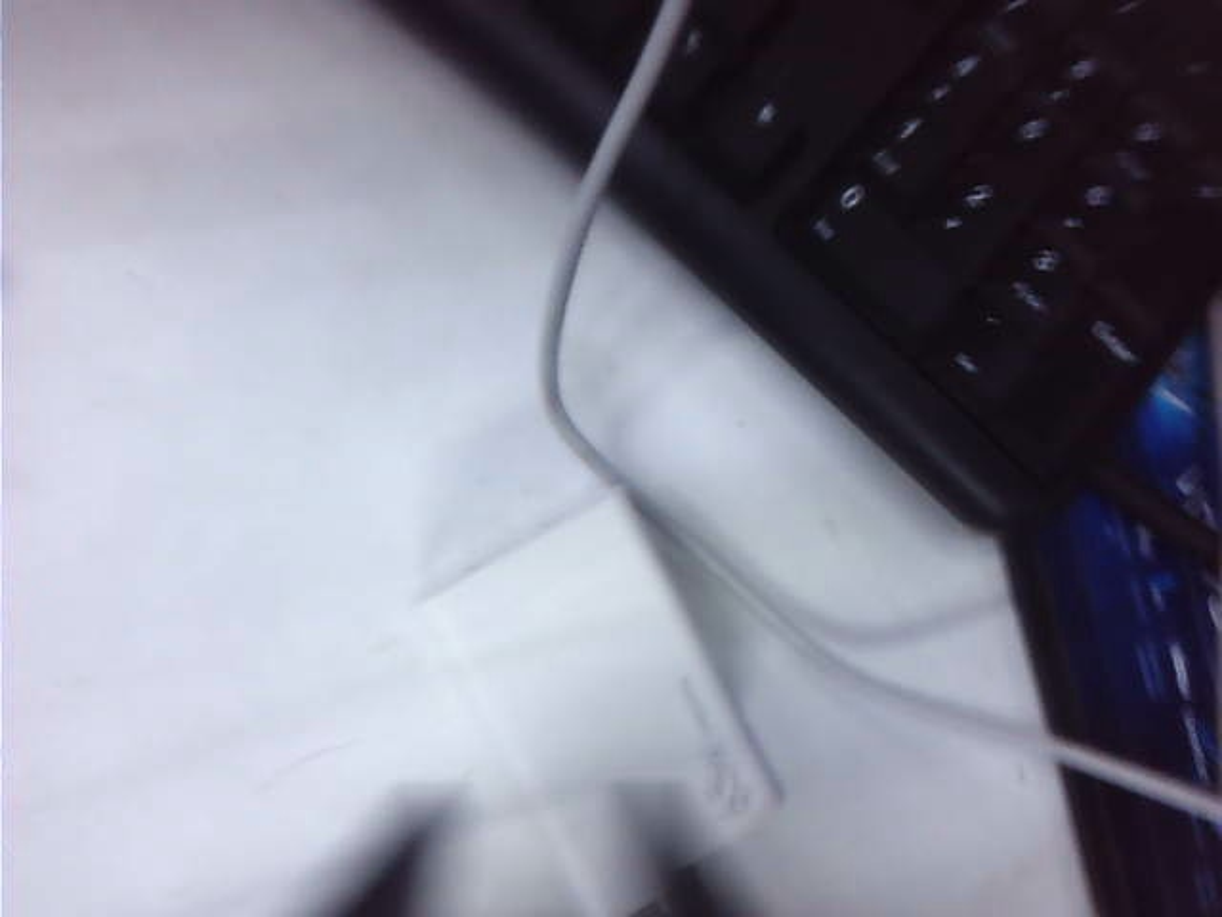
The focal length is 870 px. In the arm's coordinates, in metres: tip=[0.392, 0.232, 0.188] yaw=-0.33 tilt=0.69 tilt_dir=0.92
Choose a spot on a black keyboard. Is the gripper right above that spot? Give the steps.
Black keyboard: at (951, 199)
Going straight down, the gripper lands at: (481, 681)
Error right in the image ≈ 0.090 m
Error up in the image ≈ 0.099 m
Image right, in the arm's axes = (cos(yaw), sin(yaw)) = (cos(-0.33), sin(-0.33)) = (0.946, -0.324)
Image up, in the arm's axes = (-sin(yaw), cos(yaw)) = (0.324, 0.946)
Move = error right × image right + error up × image up = 0.090 × (0.946, -0.324) + 0.099 × (0.324, 0.946) = (0.117, 0.064) m
New position = tip + move = (0.392, 0.232) + (0.117, 0.064) = (0.509, 0.296) m
Distance to move = √(0.117² + 0.064²) = 0.133 m
Lined up (within 0.02 m)? 0.133 ≥ 0.02, so no
